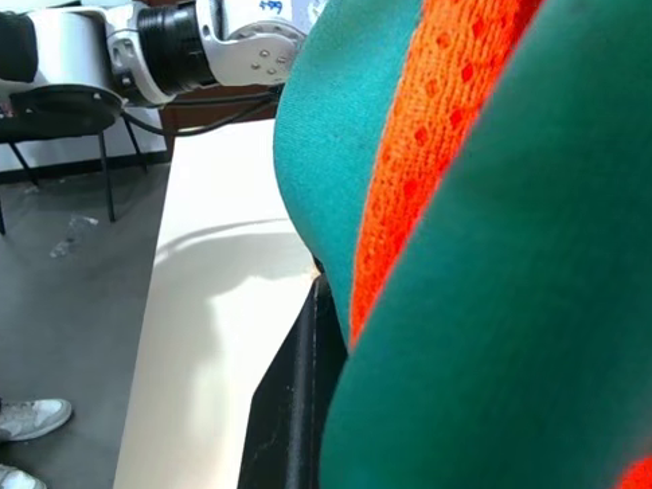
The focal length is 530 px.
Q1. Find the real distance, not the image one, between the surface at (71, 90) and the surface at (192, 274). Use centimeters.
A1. 16 centimeters.

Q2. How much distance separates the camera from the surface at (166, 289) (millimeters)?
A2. 406 millimeters.

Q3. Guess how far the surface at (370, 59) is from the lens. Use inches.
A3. 3 inches.

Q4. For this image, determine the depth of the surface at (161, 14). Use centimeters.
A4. 34 centimeters.

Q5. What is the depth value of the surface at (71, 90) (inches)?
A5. 13 inches.

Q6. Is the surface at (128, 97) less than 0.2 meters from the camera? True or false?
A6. False.

